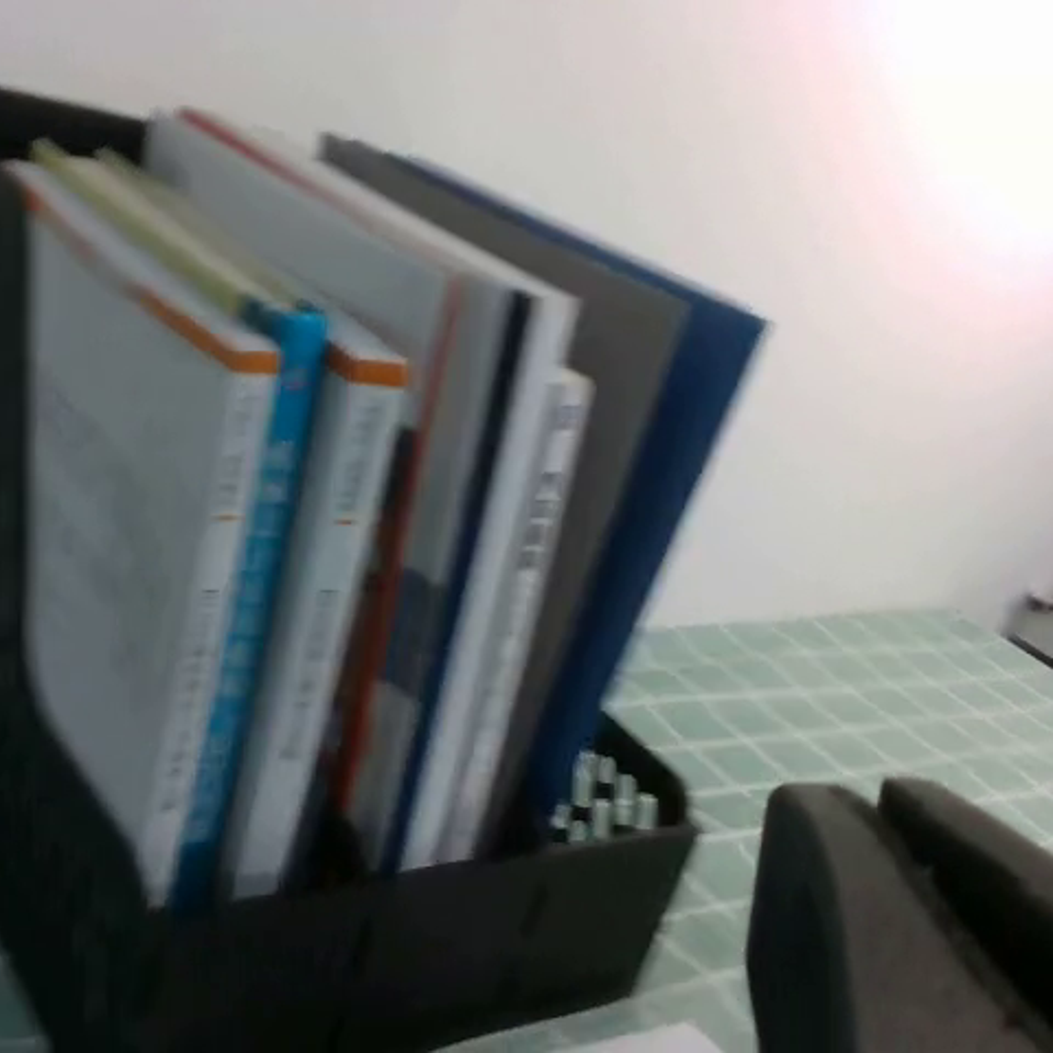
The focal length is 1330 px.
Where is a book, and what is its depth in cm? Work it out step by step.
Location: (143, 371)
Edge pixels: (142, 250), (168, 901)
Apparent span = sqrt((168 - 142)**2 + (901 - 250)**2) = 652 px
True span ~ 19.9 cm
Depth = focal length * true span / apparent span = 1330 * 19.9 / 652 = 40.6 cm
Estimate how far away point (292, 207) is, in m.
0.43
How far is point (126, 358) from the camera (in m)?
0.39
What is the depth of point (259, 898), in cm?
41.8
